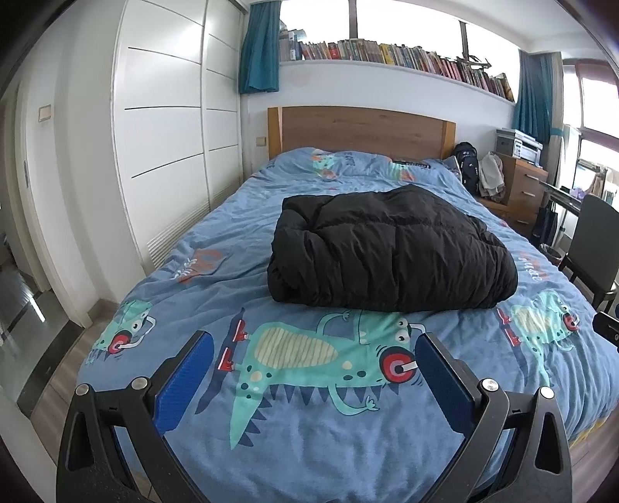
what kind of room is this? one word Bedroom
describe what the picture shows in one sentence A gripper faces a bed with blue cartoon-crocodile bedding and a black puffy folded item on top, with a white wardrobe on the left, a row of books on the ledge behind and a desk and chair on the right.
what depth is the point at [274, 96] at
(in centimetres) Somewhere near 163.9 cm.
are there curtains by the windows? Yes, there are blue-teal curtains by the windows.
